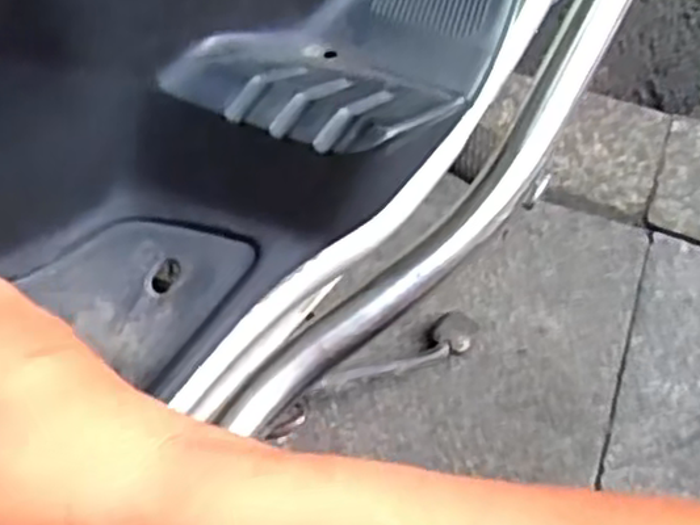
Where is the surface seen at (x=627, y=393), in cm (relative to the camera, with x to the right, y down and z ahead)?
(21.7, 10.2, 70.8)

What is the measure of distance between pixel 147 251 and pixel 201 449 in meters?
0.17

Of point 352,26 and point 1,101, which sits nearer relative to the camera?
point 1,101

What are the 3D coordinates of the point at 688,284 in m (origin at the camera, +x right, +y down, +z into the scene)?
(0.278, 0.018, 0.743)

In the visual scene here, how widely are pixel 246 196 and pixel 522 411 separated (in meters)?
0.41

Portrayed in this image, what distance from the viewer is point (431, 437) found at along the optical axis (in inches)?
27.39

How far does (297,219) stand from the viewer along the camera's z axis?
35.5 cm

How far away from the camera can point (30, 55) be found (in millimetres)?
305

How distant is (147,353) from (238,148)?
3.52 inches

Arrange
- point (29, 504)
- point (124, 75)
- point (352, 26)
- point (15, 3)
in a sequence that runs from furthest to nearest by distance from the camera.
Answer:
point (352, 26) → point (124, 75) → point (15, 3) → point (29, 504)

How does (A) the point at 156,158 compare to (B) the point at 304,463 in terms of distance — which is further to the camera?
(A) the point at 156,158

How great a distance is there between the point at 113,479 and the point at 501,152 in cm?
21.4

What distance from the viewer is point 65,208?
14.17 inches

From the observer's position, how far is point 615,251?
751mm

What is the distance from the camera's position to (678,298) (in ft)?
2.42

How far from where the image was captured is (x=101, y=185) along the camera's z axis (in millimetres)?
362

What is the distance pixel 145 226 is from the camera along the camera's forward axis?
1.219 ft

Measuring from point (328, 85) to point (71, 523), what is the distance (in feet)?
0.64

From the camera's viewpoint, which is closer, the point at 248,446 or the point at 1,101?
the point at 248,446

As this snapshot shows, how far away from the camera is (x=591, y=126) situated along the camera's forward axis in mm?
795

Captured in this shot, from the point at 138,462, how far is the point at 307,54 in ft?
0.67

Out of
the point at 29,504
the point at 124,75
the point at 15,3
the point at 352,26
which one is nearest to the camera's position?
the point at 29,504

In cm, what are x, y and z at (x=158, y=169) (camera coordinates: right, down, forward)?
(-7.6, -3.7, 35.8)
